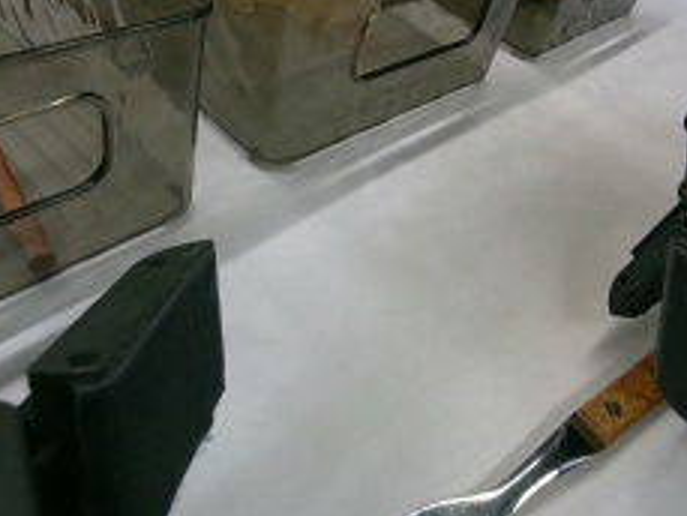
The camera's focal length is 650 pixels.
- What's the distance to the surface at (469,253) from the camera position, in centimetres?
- Close to 24.2 cm.
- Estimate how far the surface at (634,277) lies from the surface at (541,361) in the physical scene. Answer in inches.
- Somewhere around 1.6 in.
